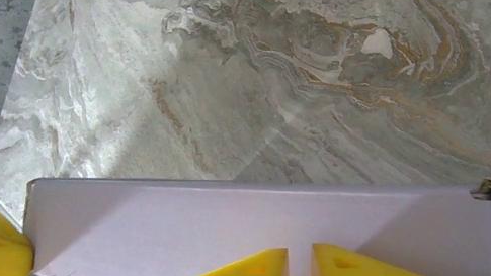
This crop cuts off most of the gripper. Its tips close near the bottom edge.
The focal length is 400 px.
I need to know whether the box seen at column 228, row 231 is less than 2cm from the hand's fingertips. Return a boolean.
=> false
